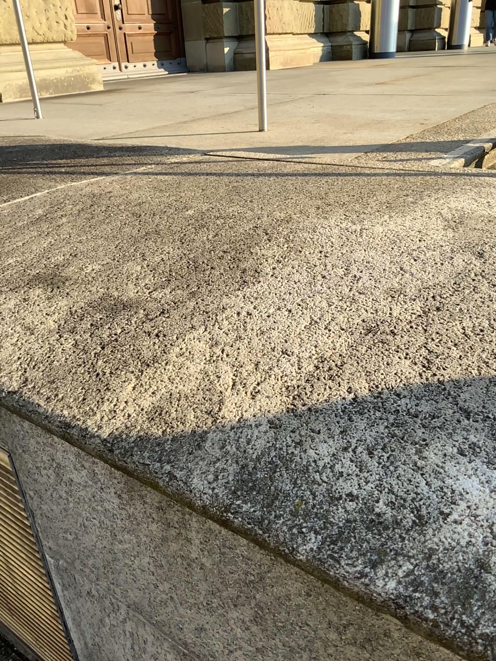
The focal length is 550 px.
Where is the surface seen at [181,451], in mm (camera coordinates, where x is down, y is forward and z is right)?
(131, 560, -67)

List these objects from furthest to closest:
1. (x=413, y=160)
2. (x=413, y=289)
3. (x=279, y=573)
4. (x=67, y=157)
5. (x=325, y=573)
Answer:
(x=67, y=157), (x=413, y=160), (x=413, y=289), (x=279, y=573), (x=325, y=573)

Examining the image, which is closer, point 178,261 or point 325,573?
point 325,573

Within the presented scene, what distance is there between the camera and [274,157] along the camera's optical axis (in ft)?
6.00

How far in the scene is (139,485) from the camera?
31.9 inches

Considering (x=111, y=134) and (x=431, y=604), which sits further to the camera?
(x=111, y=134)

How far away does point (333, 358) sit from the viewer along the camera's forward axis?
2.23 feet

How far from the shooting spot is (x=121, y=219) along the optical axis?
125cm

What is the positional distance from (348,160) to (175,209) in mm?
706

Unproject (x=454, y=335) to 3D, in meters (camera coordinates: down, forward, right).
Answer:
(0.02, 0.71, 0.27)

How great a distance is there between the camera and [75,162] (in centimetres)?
190

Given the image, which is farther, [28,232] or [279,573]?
[28,232]

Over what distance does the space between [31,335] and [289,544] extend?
52 cm

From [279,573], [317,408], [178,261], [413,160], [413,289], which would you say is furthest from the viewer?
[413,160]

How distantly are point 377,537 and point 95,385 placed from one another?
0.38 m

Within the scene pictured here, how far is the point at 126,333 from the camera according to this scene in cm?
79

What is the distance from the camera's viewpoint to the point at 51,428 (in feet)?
2.31

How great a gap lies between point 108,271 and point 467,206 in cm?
79

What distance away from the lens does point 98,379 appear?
687mm

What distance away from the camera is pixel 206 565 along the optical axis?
787 millimetres

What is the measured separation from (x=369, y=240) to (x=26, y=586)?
1190mm

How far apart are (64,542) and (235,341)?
66 centimetres

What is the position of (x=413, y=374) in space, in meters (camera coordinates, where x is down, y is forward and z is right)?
(0.06, 0.64, 0.19)
